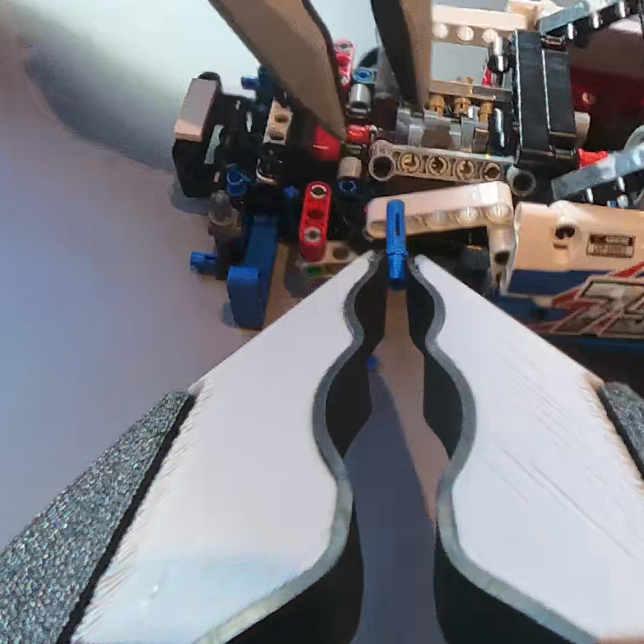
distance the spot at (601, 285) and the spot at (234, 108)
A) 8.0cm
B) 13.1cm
B) 13.1cm
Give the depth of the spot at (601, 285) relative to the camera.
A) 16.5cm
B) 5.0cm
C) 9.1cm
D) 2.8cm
A) 16.5cm
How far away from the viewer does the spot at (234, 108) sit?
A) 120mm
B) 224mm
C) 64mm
B) 224mm
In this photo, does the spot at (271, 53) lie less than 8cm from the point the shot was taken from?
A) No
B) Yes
A) No
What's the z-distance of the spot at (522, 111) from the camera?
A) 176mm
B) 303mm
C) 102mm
A) 176mm
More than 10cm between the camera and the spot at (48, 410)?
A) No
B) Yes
B) Yes
